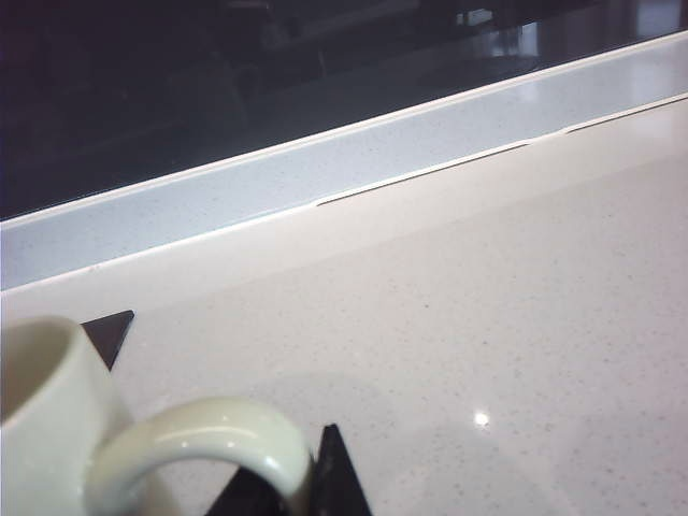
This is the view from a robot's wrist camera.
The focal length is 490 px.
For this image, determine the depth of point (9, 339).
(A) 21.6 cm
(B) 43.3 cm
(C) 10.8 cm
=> (C)
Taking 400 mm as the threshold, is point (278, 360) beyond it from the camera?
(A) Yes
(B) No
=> (B)
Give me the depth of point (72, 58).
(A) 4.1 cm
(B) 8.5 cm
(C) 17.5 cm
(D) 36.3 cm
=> (D)
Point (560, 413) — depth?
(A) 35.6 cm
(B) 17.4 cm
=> (B)
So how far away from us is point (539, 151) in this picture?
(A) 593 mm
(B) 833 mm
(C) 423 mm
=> (C)
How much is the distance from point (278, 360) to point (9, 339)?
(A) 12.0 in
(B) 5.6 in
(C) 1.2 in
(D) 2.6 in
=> (B)
